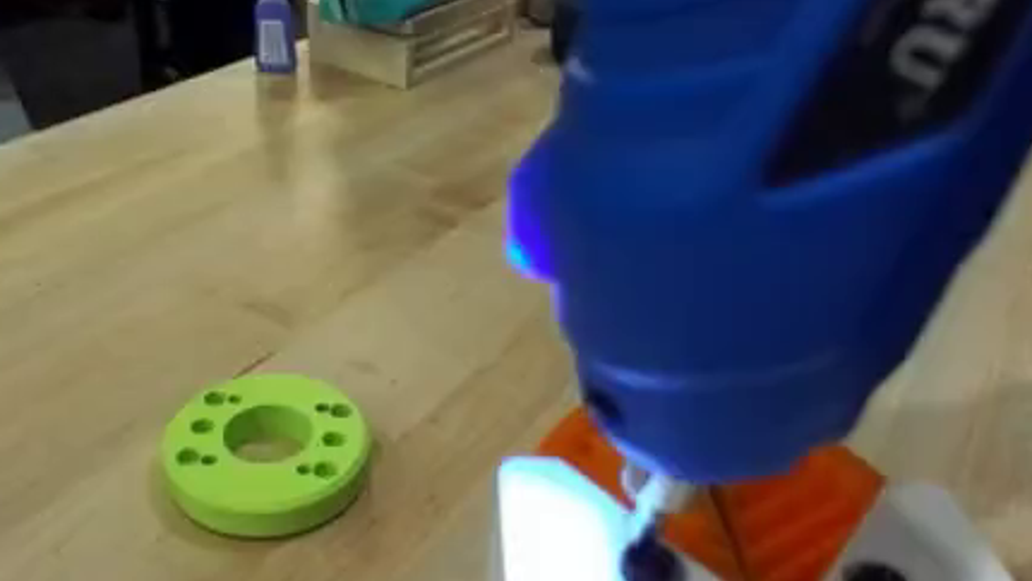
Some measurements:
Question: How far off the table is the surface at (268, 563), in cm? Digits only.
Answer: 0.0

